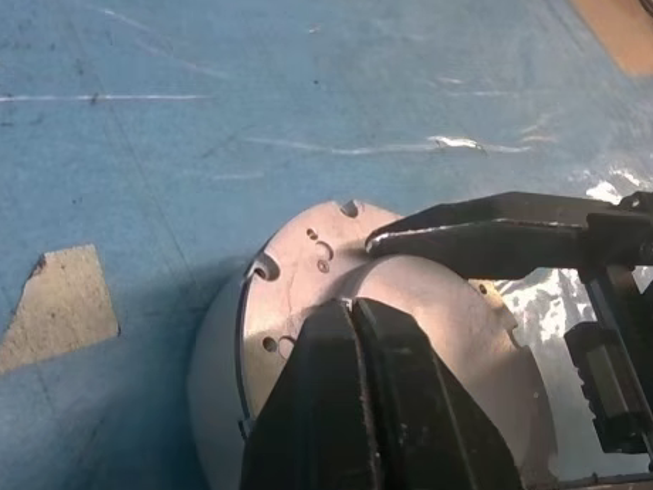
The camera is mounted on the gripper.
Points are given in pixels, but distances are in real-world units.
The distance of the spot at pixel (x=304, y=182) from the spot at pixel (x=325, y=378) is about 127 mm.
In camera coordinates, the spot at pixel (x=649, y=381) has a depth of 138 mm.
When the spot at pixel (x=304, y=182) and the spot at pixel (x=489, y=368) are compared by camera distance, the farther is the spot at pixel (x=304, y=182).
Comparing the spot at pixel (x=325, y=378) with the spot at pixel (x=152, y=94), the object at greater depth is the spot at pixel (x=152, y=94).
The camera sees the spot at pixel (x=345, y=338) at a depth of 82 mm.
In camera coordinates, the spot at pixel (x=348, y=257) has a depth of 137 mm.
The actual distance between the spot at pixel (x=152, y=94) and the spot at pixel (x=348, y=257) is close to 84 mm.
